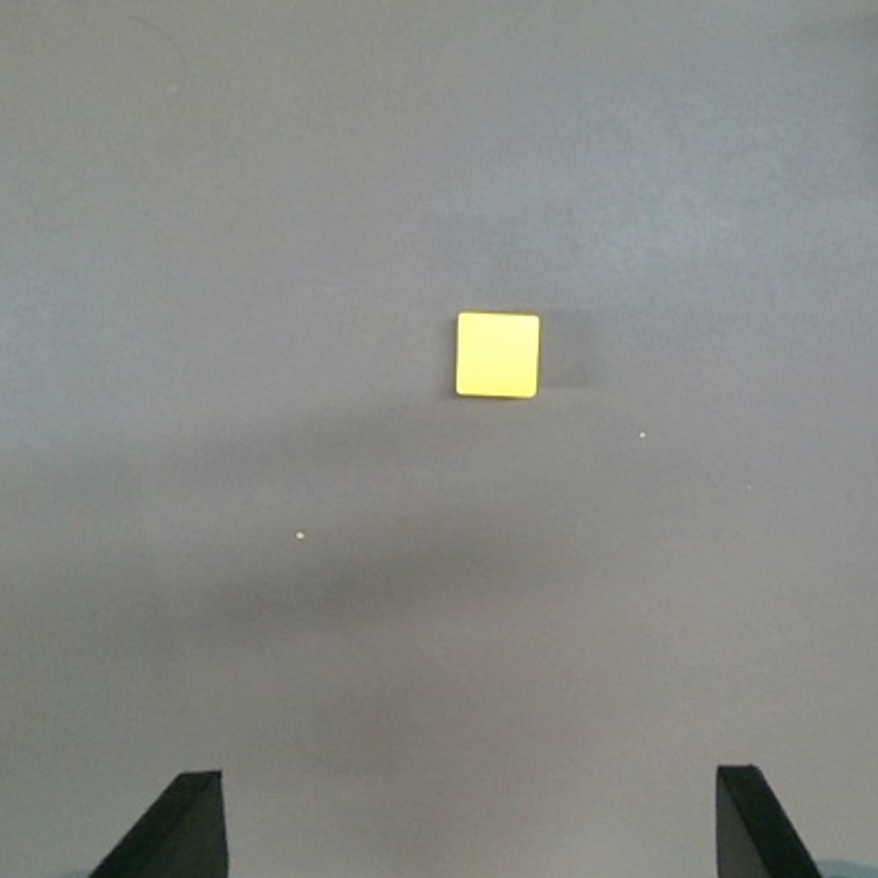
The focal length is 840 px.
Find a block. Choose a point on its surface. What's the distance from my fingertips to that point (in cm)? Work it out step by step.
Where the fingertips would meet: at (471, 783), depth ~ 16.4 cm
Block: at (498, 353), depth ~ 50.9 cm
Forward = object depth - fingertip depth = 50.9 - 16.4 = 34.5 cm
Right of the fingertips ~ -0.6 cm
Down from the fingertips ~ -13.6 cm
Total distance = sqrt(forward**2 + right**2 + down**2) = sqrt(34.5**2 + (-0.6)**2 + (-13.6)**2) = 37.1 cm
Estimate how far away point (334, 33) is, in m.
0.519
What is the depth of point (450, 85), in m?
0.524
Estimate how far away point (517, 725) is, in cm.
61.3
